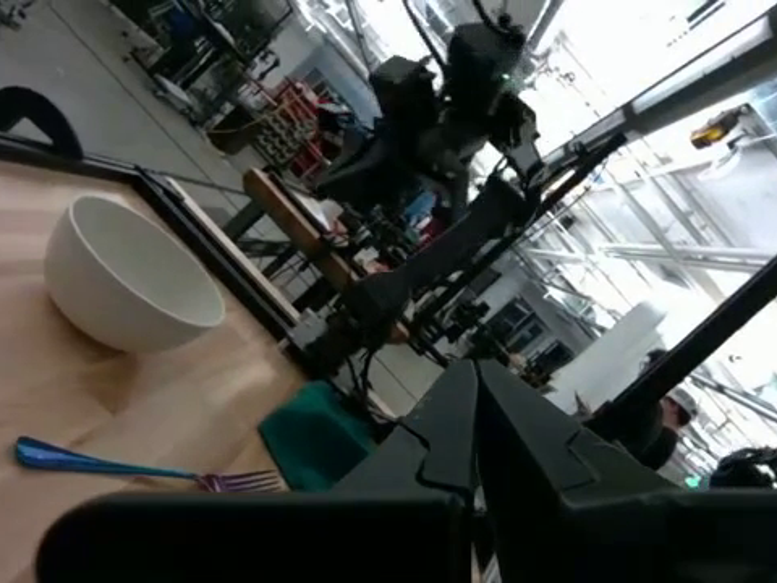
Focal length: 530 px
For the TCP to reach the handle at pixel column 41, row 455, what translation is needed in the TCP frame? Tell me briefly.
Roughly 24.6 centimetres left, 14.0 centimetres down and 16.1 centimetres forward.
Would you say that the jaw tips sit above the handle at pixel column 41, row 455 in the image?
Yes.
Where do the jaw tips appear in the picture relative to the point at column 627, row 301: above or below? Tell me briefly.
In the picture, the jaw tips are below the point at column 627, row 301.
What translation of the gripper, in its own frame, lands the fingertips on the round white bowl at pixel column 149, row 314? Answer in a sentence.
The fingertips will meet the round white bowl at pixel column 149, row 314 after a gripper-frame move of 23.1 centimetres left, 9.5 centimetres down and 27.4 centimetres forward.
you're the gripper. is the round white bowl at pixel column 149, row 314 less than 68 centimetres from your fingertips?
Yes.
